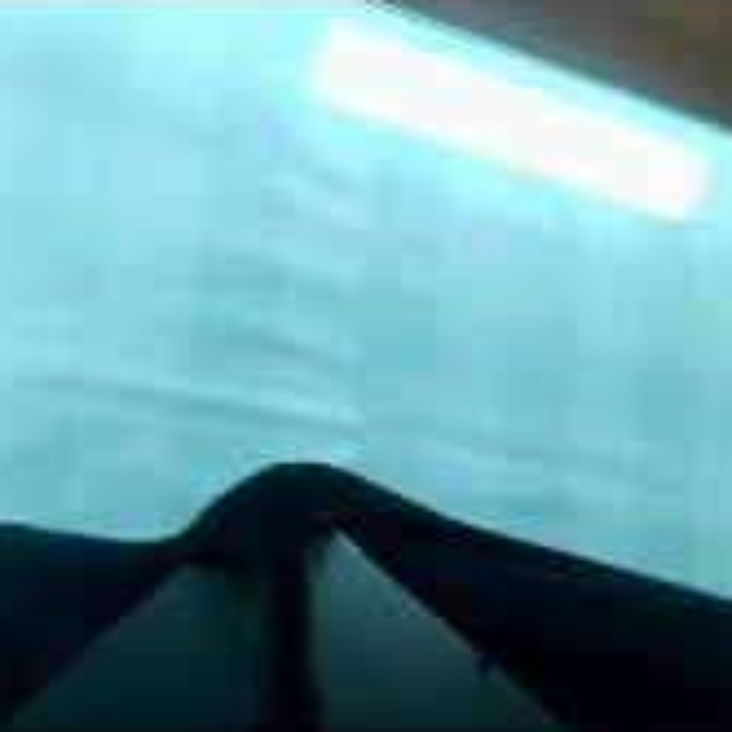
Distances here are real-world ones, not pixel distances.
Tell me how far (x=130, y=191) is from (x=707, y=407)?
1.002 ft

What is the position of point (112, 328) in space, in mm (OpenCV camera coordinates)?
(-96, -14, 398)

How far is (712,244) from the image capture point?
568 millimetres

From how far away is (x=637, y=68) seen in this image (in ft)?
1.867

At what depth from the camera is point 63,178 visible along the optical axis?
0.402 metres

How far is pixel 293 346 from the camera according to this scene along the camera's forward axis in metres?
0.435

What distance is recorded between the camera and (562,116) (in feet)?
1.757

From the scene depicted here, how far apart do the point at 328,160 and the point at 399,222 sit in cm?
4.2

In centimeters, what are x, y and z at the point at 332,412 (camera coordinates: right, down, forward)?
(-1.4, 1.9, 43.6)

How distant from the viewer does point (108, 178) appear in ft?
1.347

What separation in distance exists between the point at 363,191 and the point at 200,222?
3.15 inches

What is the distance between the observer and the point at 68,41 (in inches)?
16.34

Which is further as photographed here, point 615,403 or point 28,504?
point 615,403

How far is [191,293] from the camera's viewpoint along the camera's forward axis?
41.9cm

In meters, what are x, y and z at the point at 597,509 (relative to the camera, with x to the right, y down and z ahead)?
(0.106, 0.066, 0.492)

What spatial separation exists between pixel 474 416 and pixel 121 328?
0.161 metres

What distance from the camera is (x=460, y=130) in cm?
50.2

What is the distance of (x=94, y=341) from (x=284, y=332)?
0.080m

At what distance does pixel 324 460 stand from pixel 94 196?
0.454ft
